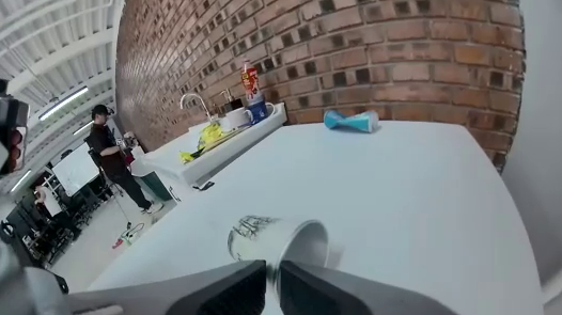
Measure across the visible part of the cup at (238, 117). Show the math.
Real span ≈ 11.8 cm
Edges: (224, 122), (251, 114)
Span in the image = √((251 − 224)² + (122 − 114)²) = 28 px
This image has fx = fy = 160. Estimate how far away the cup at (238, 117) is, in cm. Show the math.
Distance = focal length × real span / span in the image = 160 × 11.8 / 28 = 67.4 cm
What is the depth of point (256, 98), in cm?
60.6
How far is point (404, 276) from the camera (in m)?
0.119
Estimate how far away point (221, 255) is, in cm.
20.9
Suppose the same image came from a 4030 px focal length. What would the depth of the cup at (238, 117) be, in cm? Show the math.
Distance = focal length × real span / span in the image = 4030 × 11.8 / 28 = 1698.4 cm
